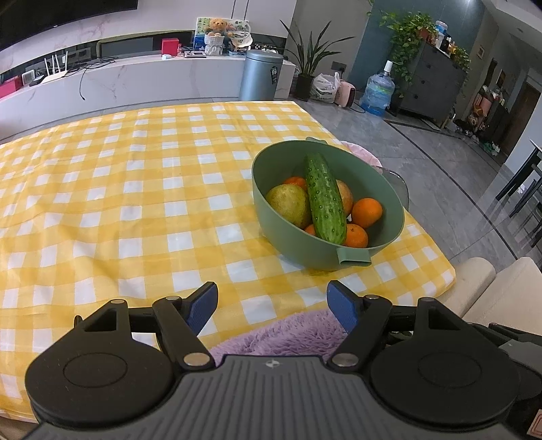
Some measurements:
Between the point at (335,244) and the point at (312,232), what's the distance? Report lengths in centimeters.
Approximately 6 cm
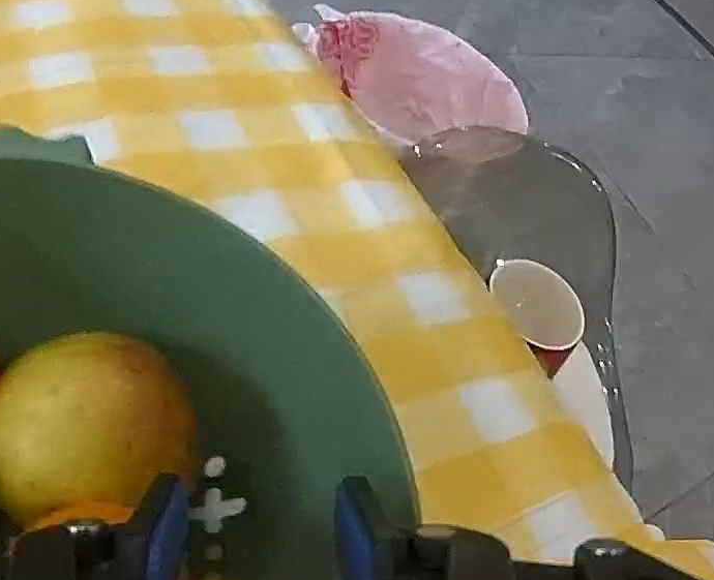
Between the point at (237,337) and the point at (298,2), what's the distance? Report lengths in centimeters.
Approximately 115 cm
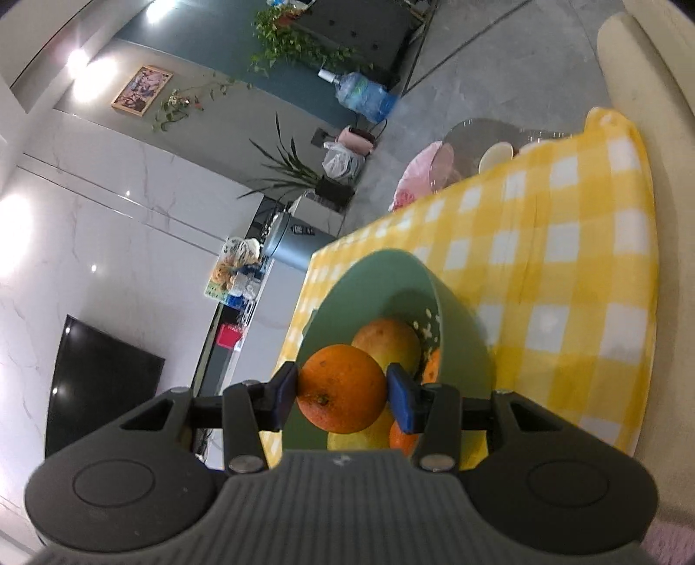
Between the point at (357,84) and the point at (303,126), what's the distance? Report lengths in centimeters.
Approximately 50 cm
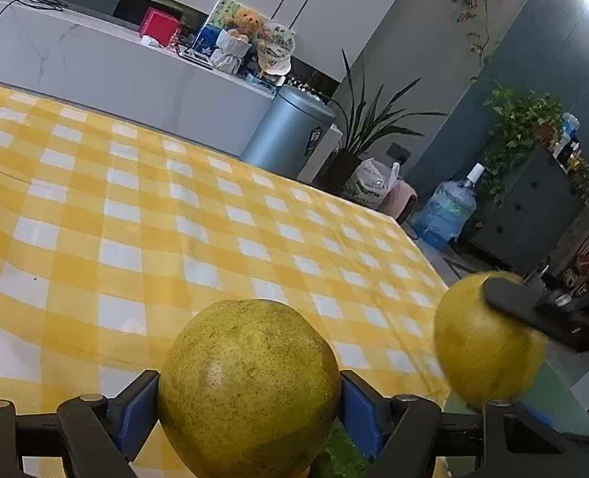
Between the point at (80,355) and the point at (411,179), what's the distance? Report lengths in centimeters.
Approximately 254 cm
